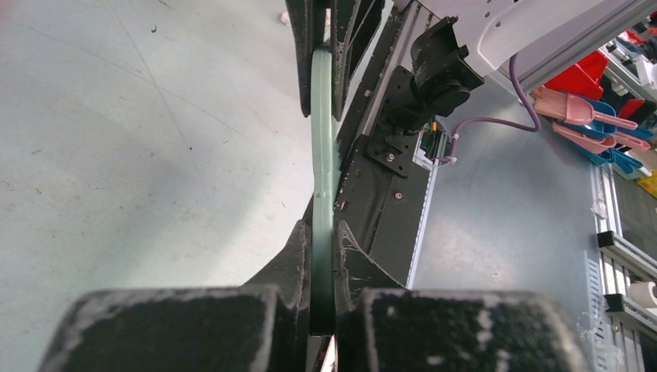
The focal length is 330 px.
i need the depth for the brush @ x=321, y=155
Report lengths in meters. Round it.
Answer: Around 0.16 meters
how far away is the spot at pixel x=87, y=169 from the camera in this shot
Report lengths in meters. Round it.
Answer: Around 0.30 meters
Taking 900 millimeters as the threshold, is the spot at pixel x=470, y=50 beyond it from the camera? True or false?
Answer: False
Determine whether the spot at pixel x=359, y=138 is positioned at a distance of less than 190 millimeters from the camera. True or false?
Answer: False
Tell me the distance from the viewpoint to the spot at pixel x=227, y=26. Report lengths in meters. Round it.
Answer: Around 0.43 meters
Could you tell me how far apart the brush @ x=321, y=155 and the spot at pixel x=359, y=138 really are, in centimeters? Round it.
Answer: Around 31 centimeters
